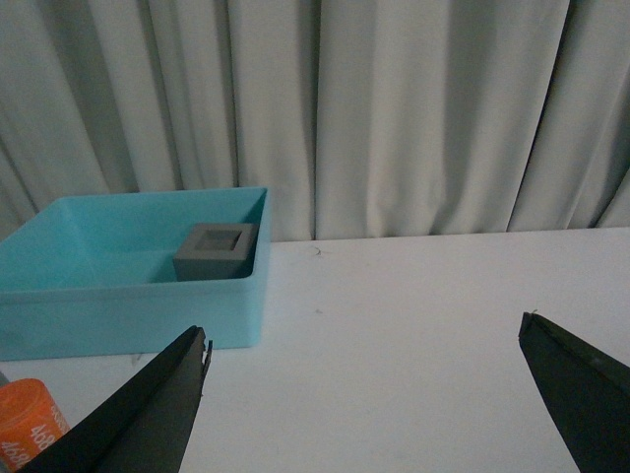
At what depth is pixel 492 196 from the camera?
61.6 cm

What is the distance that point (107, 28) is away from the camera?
0.458m

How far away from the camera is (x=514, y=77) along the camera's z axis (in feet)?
1.675

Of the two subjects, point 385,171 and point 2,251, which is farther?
point 385,171

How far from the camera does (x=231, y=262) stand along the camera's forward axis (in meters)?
0.451

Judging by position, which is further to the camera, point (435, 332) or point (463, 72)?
point (463, 72)

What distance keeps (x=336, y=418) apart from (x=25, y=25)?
0.565 metres

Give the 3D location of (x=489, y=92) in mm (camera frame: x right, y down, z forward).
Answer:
(234, -200, 522)

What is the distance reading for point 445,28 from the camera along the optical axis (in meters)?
0.492

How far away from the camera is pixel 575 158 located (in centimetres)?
57.7

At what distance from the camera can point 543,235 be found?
639mm

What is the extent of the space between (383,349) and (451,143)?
0.323 m

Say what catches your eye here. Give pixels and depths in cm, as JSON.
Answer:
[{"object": "white table", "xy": [413, 286], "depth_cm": 53.4}]

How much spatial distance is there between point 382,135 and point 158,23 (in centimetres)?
31.4

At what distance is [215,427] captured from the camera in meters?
0.361

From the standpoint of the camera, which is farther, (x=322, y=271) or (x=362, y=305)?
(x=322, y=271)

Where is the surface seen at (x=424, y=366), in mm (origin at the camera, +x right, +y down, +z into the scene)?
(116, 133, 416)

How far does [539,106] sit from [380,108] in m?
0.221
